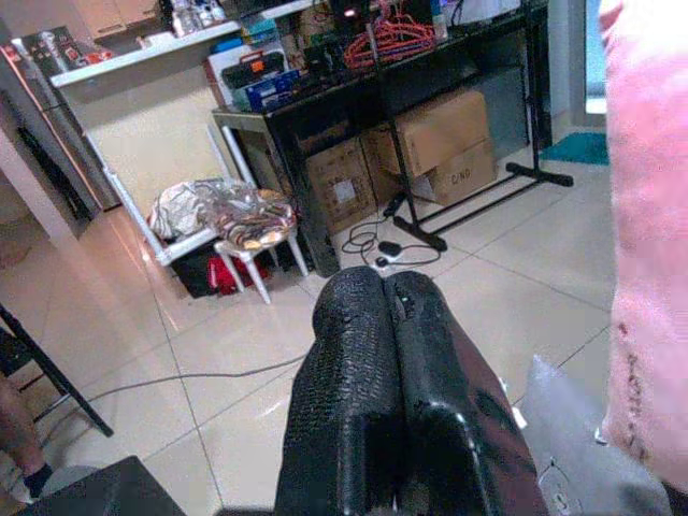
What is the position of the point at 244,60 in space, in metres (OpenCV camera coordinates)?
(-0.447, -0.826, 1.836)

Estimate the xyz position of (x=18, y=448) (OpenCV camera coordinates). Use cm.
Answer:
(-91.7, 53.0, 119.9)

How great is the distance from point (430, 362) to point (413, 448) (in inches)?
0.48

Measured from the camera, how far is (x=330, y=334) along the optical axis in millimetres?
70

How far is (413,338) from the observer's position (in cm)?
6.9

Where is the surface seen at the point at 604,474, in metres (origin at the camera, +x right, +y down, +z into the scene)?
(0.314, 0.270, 0.540)

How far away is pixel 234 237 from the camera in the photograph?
162.3 centimetres

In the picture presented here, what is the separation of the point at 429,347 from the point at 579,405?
65.7 cm

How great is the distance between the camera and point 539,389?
679 mm

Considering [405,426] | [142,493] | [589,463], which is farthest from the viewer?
[142,493]

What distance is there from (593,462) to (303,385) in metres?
0.63

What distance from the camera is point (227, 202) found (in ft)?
5.04

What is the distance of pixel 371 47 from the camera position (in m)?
1.51

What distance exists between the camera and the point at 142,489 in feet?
2.85

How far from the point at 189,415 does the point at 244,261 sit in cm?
56.7

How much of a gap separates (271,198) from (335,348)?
1629 millimetres

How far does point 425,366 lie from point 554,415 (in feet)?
2.19

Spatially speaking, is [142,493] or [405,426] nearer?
[405,426]

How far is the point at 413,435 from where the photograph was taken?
0.198 feet

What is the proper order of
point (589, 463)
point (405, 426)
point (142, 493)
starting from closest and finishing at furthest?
point (405, 426)
point (589, 463)
point (142, 493)

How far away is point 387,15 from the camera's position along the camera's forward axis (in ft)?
4.86
